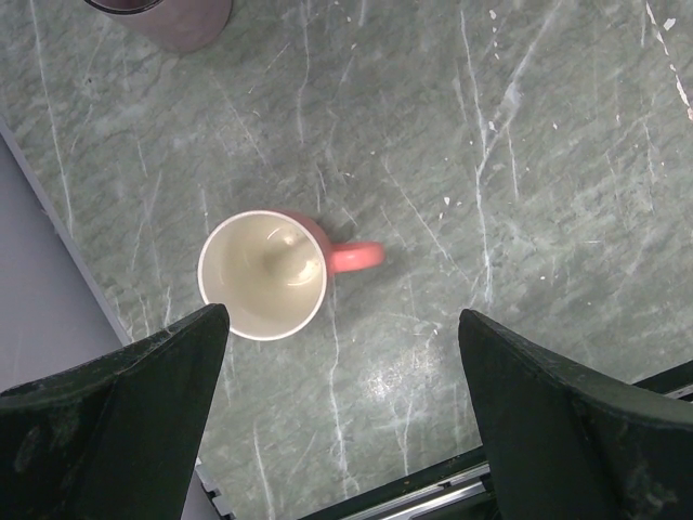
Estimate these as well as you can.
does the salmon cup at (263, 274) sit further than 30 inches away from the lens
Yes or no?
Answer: No.
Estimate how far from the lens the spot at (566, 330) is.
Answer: Around 35 centimeters.
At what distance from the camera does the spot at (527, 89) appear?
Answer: Around 33 centimeters.
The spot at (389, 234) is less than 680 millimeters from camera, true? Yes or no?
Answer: Yes.
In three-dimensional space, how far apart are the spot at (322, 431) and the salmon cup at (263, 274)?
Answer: Around 15 centimeters.
